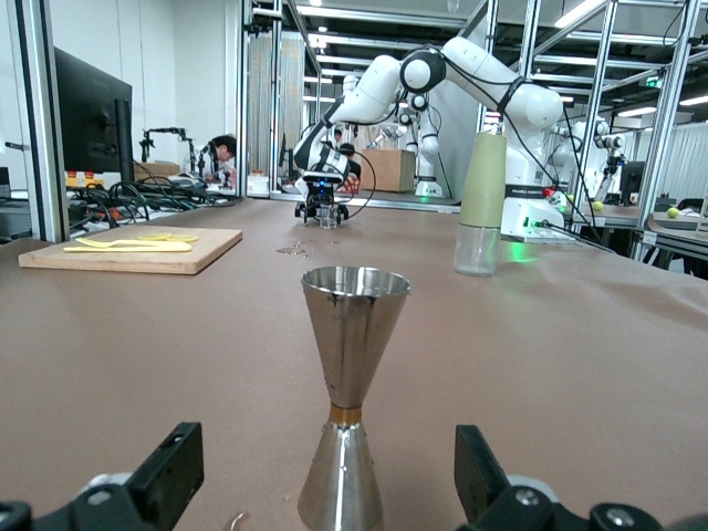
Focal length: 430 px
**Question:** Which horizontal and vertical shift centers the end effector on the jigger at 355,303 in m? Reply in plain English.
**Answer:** You'd go 0.010 m to the right and 0.049 m up.

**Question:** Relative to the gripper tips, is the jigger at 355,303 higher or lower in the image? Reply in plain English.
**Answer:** The jigger at 355,303 is higher in the image.

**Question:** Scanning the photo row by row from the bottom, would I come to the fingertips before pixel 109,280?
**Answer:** Yes.

